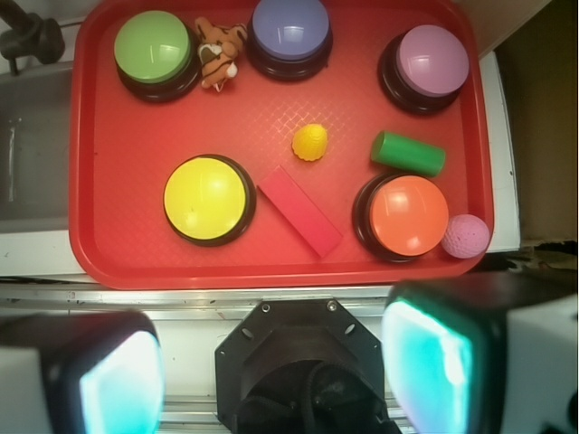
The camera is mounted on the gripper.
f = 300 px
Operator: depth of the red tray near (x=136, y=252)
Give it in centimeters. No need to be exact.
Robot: 29 cm
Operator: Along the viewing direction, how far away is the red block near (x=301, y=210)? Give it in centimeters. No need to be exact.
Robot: 28 cm
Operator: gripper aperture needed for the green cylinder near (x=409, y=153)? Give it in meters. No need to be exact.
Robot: 0.03 m
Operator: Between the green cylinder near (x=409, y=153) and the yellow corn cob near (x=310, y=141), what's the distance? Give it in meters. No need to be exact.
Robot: 0.09 m
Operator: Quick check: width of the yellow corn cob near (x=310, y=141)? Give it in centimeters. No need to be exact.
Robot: 3 cm
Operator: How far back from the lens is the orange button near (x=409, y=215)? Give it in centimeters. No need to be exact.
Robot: 26 cm
